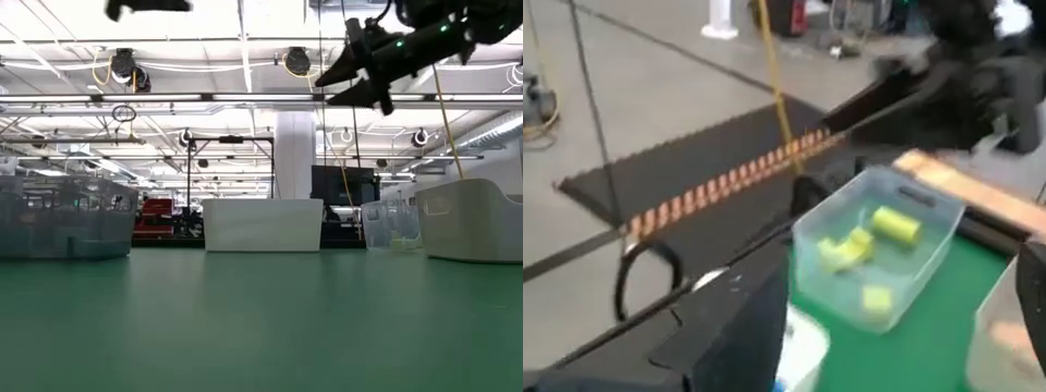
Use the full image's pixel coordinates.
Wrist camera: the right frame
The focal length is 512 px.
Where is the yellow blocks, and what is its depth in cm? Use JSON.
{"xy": [898, 225], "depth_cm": 65.2}
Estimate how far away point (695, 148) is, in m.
2.384
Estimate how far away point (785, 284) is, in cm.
9.5
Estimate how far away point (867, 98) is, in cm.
36.4
